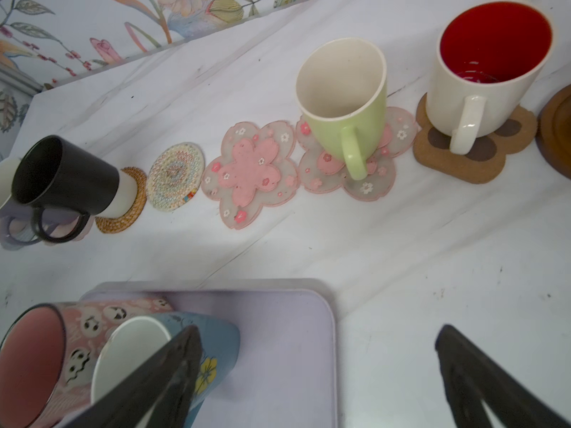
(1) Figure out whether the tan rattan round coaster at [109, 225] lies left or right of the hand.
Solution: left
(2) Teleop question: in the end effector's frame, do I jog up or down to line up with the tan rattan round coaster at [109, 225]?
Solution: down
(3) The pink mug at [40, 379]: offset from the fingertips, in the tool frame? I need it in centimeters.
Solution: 21.9 cm to the left / 11.9 cm down / 5.2 cm forward
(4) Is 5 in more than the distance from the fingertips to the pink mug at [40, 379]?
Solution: no
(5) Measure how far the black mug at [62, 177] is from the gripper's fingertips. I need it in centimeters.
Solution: 37.0 cm
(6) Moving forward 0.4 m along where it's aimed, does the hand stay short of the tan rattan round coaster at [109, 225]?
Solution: no
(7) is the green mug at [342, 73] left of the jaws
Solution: no
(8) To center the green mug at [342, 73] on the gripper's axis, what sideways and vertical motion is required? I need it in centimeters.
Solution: 3.0 cm to the right / 8.7 cm up
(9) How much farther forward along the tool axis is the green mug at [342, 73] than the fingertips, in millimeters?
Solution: 210 mm
